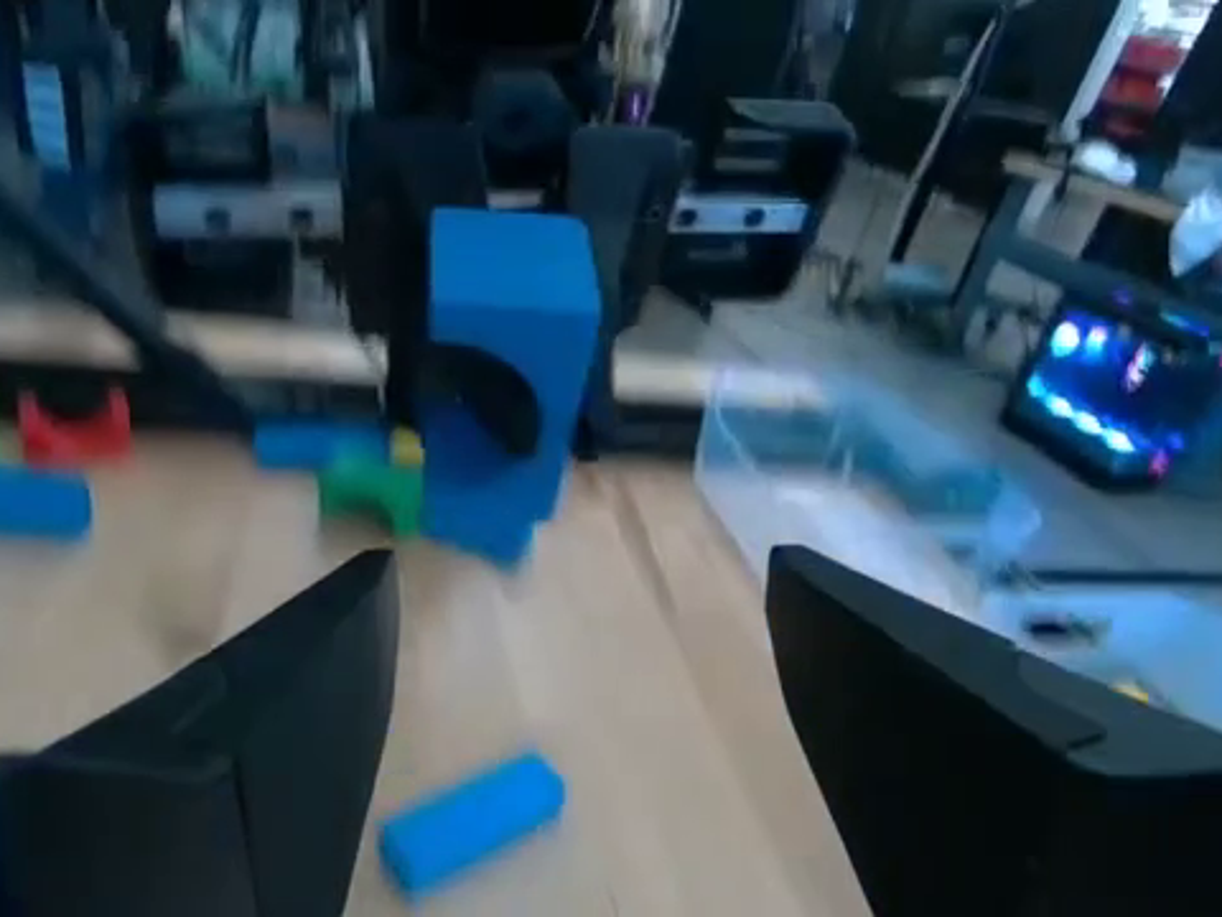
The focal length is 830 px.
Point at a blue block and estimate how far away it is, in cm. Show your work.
Location: (436, 839)
Edge pixels: (389, 865), (556, 774)
Apparent size = √((556 − 389)² + (865 − 774)²) = 190 px
Real size ≈ 7.8 cm
Depth = focal length × real size ÷ apparent size = 830 × 7.8 ÷ 190 = 34.1 cm
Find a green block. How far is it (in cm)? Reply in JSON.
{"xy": [370, 487], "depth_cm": 49.7}
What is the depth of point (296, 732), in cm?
6.7
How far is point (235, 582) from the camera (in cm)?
44.2
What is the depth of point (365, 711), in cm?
8.8
